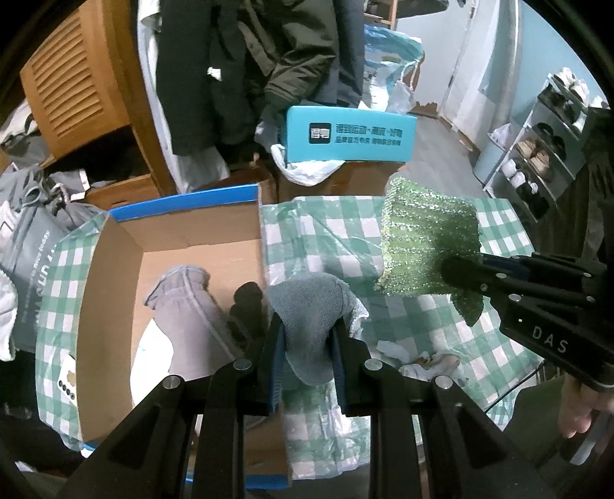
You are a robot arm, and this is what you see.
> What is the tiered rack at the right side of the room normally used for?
Storing shoes
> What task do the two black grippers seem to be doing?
Sorting or packing fabric items
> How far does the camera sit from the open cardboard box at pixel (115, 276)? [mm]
247 millimeters
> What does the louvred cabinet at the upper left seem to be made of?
It seems to be made of wood.
